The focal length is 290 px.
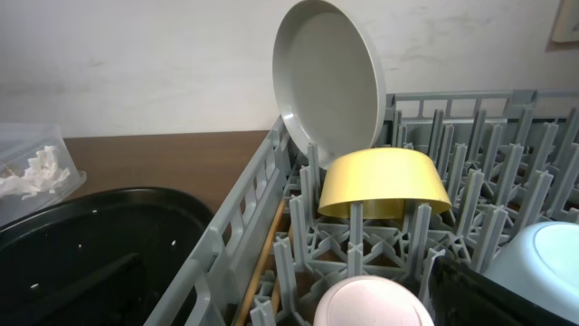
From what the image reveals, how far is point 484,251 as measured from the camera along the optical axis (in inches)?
9.61

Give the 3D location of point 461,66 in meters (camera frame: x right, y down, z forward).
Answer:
(0.320, -0.175, 0.532)

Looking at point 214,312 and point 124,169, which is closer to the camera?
point 214,312

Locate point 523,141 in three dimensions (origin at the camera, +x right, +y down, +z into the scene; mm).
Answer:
(334, -29, 410)

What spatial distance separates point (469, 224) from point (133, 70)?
0.672 m

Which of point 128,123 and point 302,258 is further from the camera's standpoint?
point 128,123

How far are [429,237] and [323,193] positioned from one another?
132mm

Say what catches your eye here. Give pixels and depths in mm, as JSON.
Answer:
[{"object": "pink cup", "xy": [373, 303], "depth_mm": 145}]

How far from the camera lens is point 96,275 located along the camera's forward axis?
2.92 inches

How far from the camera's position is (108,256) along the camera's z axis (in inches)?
13.77

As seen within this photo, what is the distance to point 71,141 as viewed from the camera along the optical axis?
2.344ft

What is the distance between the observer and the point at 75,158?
0.623 m

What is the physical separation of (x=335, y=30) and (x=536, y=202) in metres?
0.251

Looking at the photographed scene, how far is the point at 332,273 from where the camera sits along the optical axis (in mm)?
268

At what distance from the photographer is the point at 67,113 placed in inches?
28.22

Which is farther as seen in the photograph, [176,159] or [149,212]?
[176,159]

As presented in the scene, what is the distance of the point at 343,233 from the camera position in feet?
1.065
